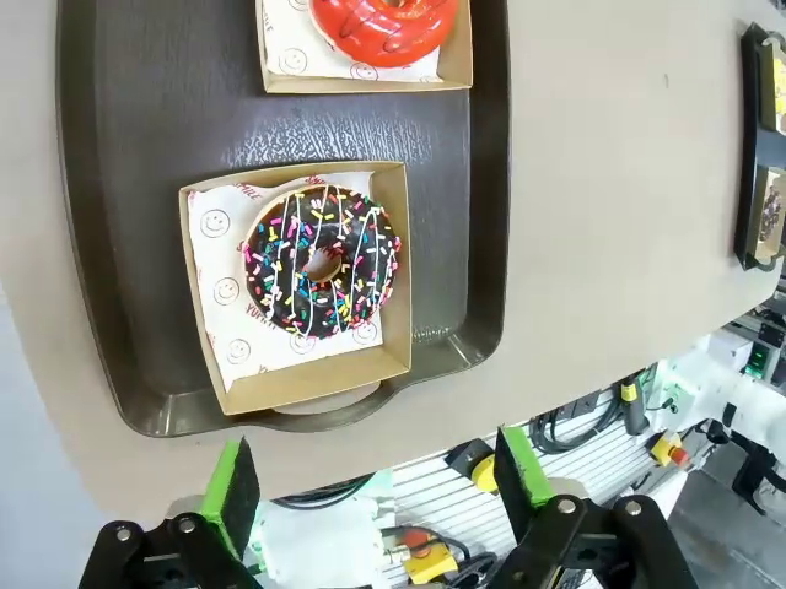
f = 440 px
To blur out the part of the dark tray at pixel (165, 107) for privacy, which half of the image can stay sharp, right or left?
Right
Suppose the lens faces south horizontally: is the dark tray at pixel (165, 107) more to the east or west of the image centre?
East
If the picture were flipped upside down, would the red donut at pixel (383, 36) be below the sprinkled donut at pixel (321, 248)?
Yes
